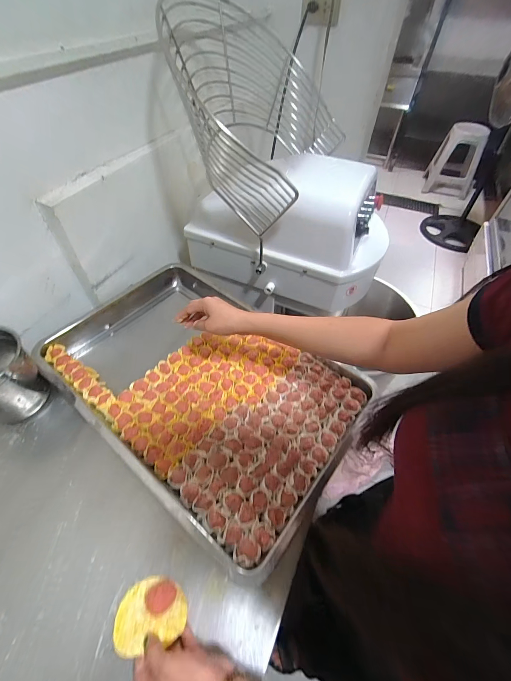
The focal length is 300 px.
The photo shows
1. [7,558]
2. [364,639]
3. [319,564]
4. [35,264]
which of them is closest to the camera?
[7,558]

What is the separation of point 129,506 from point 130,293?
0.463 metres

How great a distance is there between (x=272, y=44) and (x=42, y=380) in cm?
96.9

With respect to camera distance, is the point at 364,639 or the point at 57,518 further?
the point at 364,639

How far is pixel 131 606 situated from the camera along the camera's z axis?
1.254 feet

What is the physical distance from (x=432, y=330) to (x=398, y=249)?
192.5cm

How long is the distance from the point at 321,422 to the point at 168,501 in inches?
10.77

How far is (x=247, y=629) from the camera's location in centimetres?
38.4

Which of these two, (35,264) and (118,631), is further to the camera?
(35,264)

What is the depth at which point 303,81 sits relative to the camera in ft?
2.636

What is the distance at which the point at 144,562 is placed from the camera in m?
0.429

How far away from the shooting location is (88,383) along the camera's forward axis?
0.565 meters

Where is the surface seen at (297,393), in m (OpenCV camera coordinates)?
(0.080, 0.100, 0.564)

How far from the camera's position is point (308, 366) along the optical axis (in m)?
0.595

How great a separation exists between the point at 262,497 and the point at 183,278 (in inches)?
21.40

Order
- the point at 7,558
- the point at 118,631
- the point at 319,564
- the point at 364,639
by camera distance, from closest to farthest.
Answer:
the point at 118,631 → the point at 7,558 → the point at 364,639 → the point at 319,564

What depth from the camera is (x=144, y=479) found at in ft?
1.474

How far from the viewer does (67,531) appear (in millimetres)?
444

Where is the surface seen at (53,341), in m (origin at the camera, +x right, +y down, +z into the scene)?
(-0.415, 0.002, 0.615)

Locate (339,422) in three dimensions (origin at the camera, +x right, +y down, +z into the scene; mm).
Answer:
(148, 144, 530)

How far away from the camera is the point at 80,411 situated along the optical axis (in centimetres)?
52.9

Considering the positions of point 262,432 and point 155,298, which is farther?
point 155,298

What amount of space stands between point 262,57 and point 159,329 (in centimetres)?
73.3
